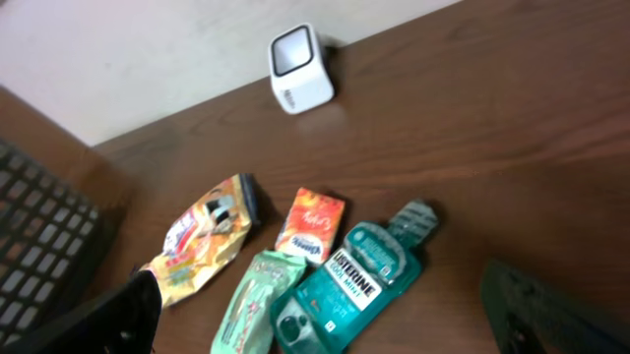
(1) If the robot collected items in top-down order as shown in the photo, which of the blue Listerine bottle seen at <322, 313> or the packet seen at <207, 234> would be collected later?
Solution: the blue Listerine bottle
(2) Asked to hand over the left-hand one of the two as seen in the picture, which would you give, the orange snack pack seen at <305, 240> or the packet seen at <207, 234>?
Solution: the packet
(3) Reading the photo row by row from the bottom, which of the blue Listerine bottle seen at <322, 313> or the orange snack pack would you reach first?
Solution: the blue Listerine bottle
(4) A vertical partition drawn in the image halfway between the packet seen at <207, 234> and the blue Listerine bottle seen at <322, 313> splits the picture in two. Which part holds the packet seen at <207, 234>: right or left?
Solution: left
